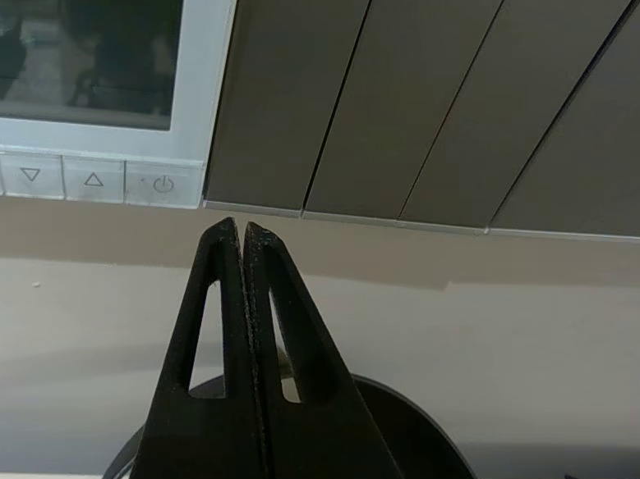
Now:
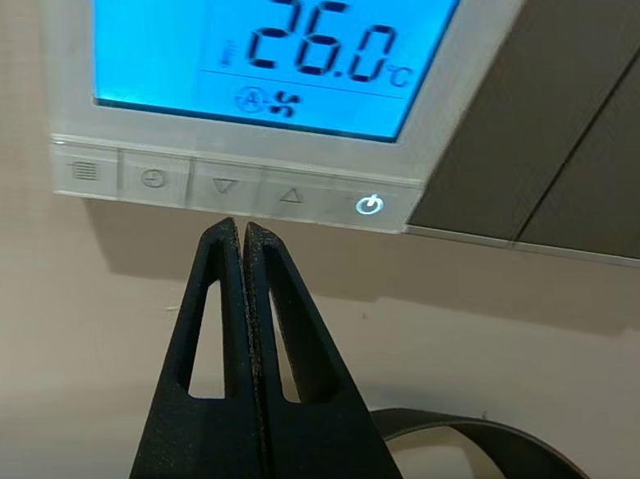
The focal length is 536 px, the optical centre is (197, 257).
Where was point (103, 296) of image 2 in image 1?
out of view
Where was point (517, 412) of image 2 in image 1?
[375, 362]
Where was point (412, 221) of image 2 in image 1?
[205, 197]
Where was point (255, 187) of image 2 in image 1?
[58, 174]
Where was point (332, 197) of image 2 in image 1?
[128, 179]
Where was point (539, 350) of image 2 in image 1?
[375, 305]
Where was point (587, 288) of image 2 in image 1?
[399, 248]
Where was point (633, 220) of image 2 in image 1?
[395, 188]
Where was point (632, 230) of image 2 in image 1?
[397, 197]
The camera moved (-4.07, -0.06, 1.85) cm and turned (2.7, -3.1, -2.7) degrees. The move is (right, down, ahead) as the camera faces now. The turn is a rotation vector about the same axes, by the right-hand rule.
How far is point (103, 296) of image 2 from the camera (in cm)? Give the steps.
In image 1: out of view, so can't triangulate
Depth by eye ≈ 17.8 cm
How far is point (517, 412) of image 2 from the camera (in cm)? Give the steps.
In image 1: (375, 362)
Lens distortion: small
Corrected for the turn = (375, 362) rotated by (-2.7, 3.1, 2.7) degrees = (404, 400)
Shift in x = 404 - 517 = -113 px
Pixels from centre = 404 - 197 = 207 px
Depth = (focal length × move right - pixels from centre × move ahead) / shift = (536 × (-4.07) - 207 × 1.85) / (-113) = (-2181.52 - 382.95) / (-113) = -2564.47 / (-113) = 22.7 cm
